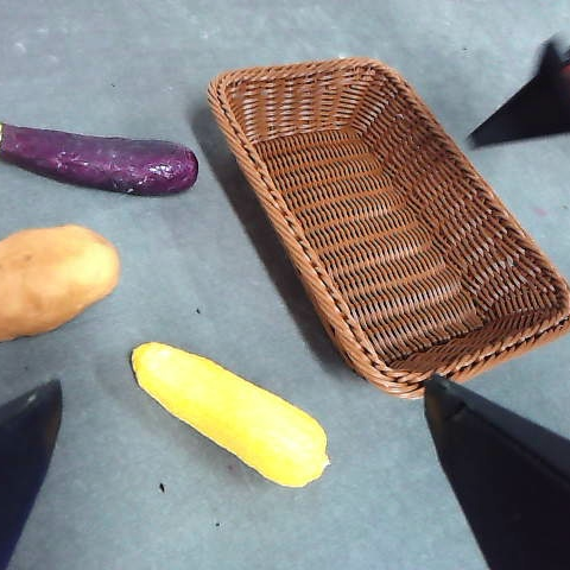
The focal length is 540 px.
If the eggplant located at [106, 163] were slid sideways to the nearer side edge of the photo, which edge would it reach, left or right?
[1] right
[2] left
2
From the viewpoint of someone looking back toward the camera, is the basket located at [422, 273] on their right or left?
[1] right
[2] left
2
